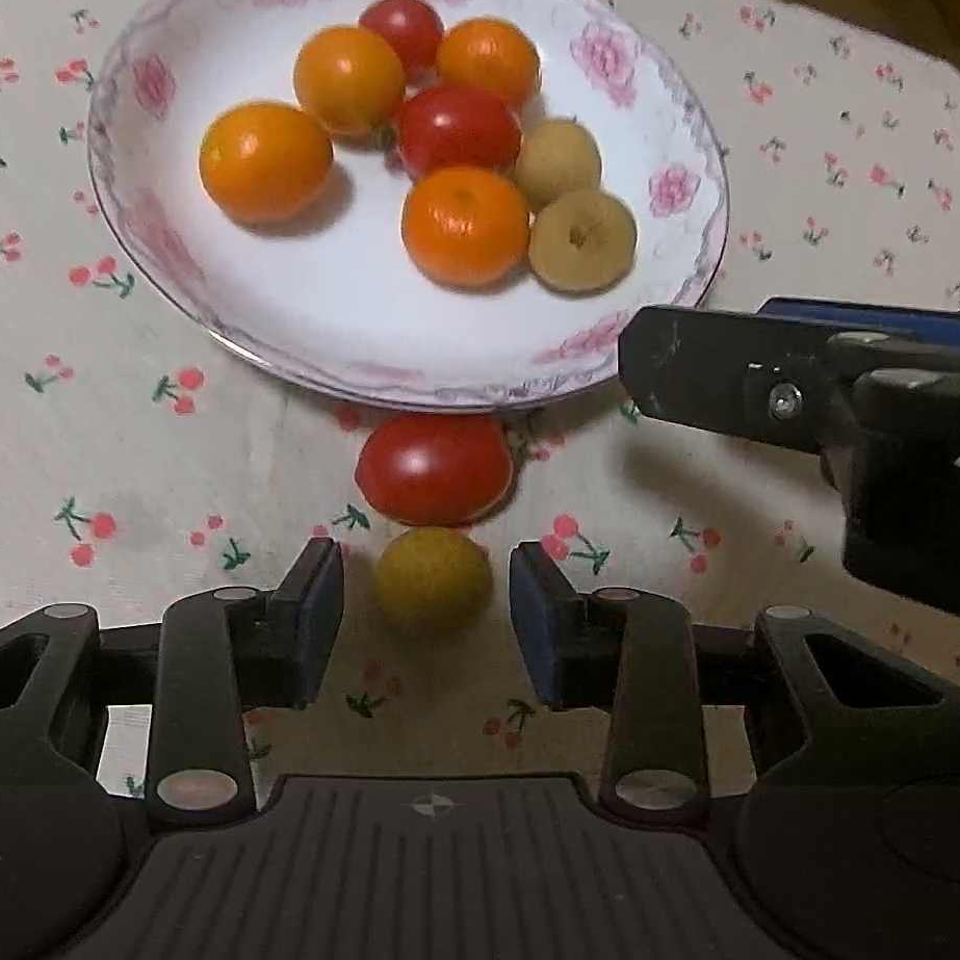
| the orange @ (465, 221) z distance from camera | 20 cm |
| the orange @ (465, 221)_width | 3 cm |
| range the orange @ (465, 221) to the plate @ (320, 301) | 4 cm |
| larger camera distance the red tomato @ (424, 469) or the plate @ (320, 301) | The plate |
